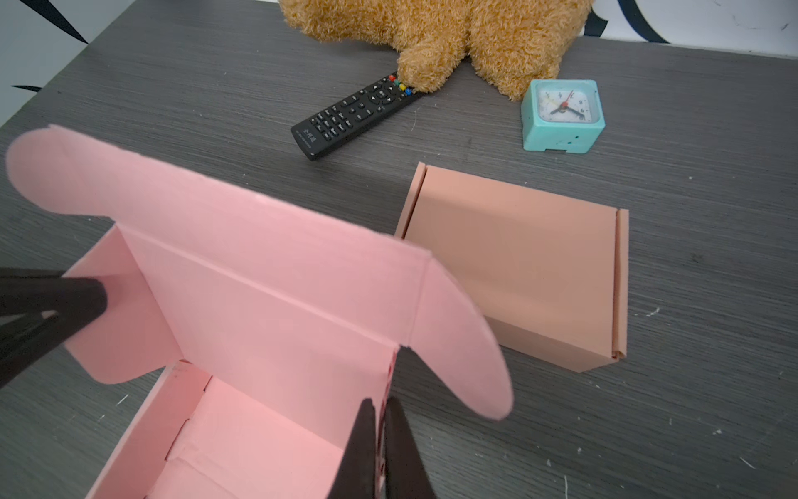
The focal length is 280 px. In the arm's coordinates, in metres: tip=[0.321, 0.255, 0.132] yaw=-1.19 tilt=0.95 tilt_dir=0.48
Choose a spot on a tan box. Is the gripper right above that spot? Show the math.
Tan box: pixel (533, 248)
Where the gripper would land: (403, 407)
Offset right in the image: about 0.098 m
Offset up in the image: about 0.091 m
Image right, in the arm's axes = (cos(yaw), sin(yaw)) = (cos(-1.19), sin(-1.19)) = (0.372, -0.928)
Image up, in the arm's axes = (-sin(yaw), cos(yaw)) = (0.928, 0.372)
Move = offset right * image right + offset up * image up = 0.098 * (0.372, -0.928) + 0.091 * (0.928, 0.372) = (0.121, -0.057) m
Goal = tip + move = (0.321, 0.255) + (0.121, -0.057) = (0.442, 0.198) m
Distance to move = sqrt(0.121^2 + (-0.057)^2) = 0.134 m
Lined up (within 0.02 m)? 0.134 >= 0.02, so no
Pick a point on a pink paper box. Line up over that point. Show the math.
Pink paper box: pixel (275, 302)
Where the gripper would land: (403, 407)
Offset right in the image: about -0.039 m
Offset up in the image: about 0.035 m
Image right, in the arm's axes = (cos(yaw), sin(yaw)) = (cos(-1.19), sin(-1.19)) = (0.372, -0.928)
Image up, in the arm's axes = (-sin(yaw), cos(yaw)) = (0.928, 0.372)
Move = offset right * image right + offset up * image up = -0.039 * (0.372, -0.928) + 0.035 * (0.928, 0.372) = (0.018, 0.049) m
Goal = tip + move = (0.321, 0.255) + (0.018, 0.049) = (0.339, 0.304) m
Distance to move = sqrt(0.018^2 + 0.049^2) = 0.052 m
Lined up to begin with (within 0.02 m)? 0.052 >= 0.02, so no
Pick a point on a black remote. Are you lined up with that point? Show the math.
Black remote: pixel (322, 132)
Where the gripper would land: (403, 407)
Offset right in the image: about -0.069 m
Offset up in the image: about 0.234 m
Image right, in the arm's axes = (cos(yaw), sin(yaw)) = (cos(-1.19), sin(-1.19)) = (0.372, -0.928)
Image up, in the arm's axes = (-sin(yaw), cos(yaw)) = (0.928, 0.372)
Move = offset right * image right + offset up * image up = -0.069 * (0.372, -0.928) + 0.234 * (0.928, 0.372) = (0.191, 0.151) m
Goal = tip + move = (0.321, 0.255) + (0.191, 0.151) = (0.512, 0.406) m
Distance to move = sqrt(0.191^2 + 0.151^2) = 0.243 m
Lined up (within 0.02 m)? 0.243 >= 0.02, so no
